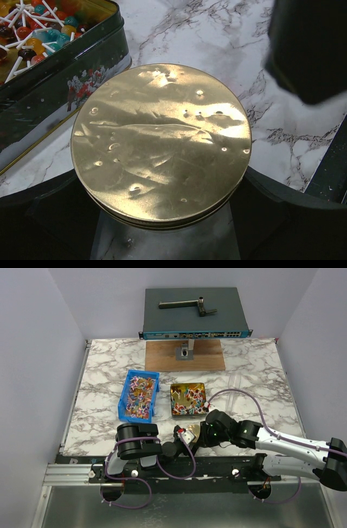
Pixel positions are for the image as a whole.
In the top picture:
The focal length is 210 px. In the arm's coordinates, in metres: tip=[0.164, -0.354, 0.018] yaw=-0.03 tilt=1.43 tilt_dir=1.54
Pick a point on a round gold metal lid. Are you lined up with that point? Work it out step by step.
Round gold metal lid: pixel (161, 142)
Where the gripper would land if lowered vertically: (165, 159)
Gap right in the image ≈ 0.001 m
Gap up in the image ≈ -0.018 m (measured parallel to the ground, though from here the point appears above the landing spot)
Image right, in the arm's axes = (cos(yaw), sin(yaw)) = (cos(-0.03), sin(-0.03)) = (1.000, -0.030)
Image up, in the arm's axes = (-sin(yaw), cos(yaw)) = (0.030, 1.000)
Move = gap right × image right + gap up × image up = 0.001 × (1.000, -0.030) + (-0.018) × (0.030, 1.000) = (0.000, -0.018) m
New position = tip + move = (0.164, -0.354) + (0.000, -0.018) = (0.164, -0.372) m
Distance to move = √(0.000² + (-0.018)²) = 0.018 m
Lined up (within 0.02 m)? 0.018 < 0.02, so yes
